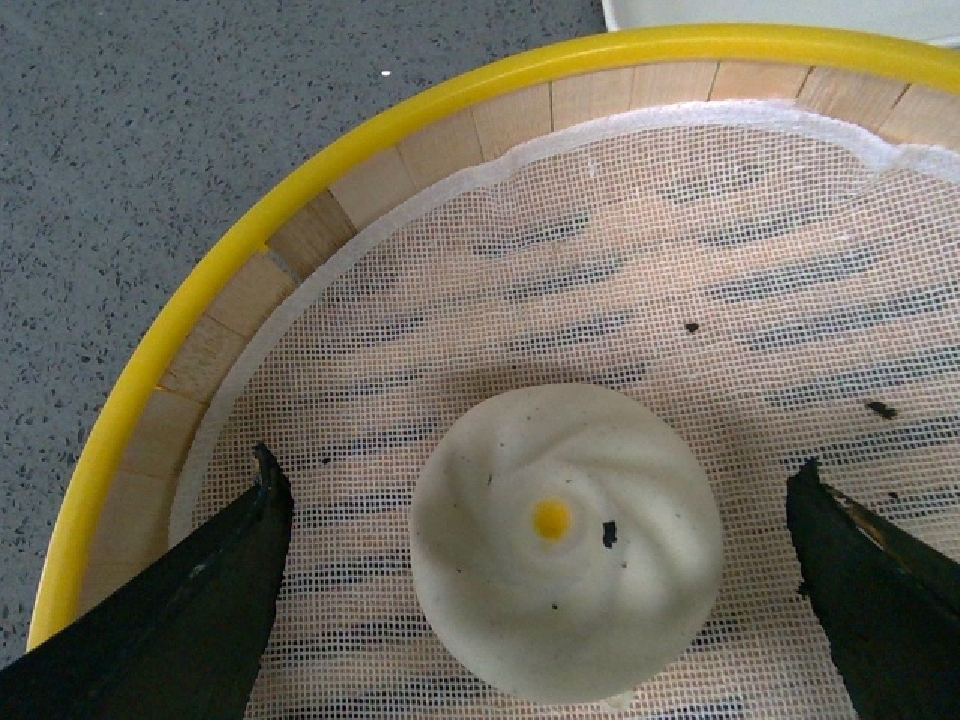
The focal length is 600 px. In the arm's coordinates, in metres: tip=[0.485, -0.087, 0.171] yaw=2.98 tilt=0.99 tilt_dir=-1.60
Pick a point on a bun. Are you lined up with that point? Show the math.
Bun: at (561, 564)
Going straight down, the gripper lands at: (531, 494)
Gap right in the image ~ 0.005 m
Gap up in the image ~ -0.012 m
Image right, in the arm's axes = (cos(yaw), sin(yaw)) = (cos(2.98), sin(2.98)) = (-0.987, 0.161)
Image up, in the arm's axes = (-sin(yaw), cos(yaw)) = (-0.161, -0.987)
Move = gap right * image right + gap up * image up = 0.005 * (-0.987, 0.161) + (-0.012) * (-0.161, -0.987) = (-0.003, 0.013) m
New position = tip + move = (0.485, -0.087) + (-0.003, 0.013) = (0.482, -0.074) m
Distance to move = sqrt((-0.003)**2 + 0.013**2) = 0.013 m
Lined up (within 0.02 m)? 0.013 < 0.02, so yes
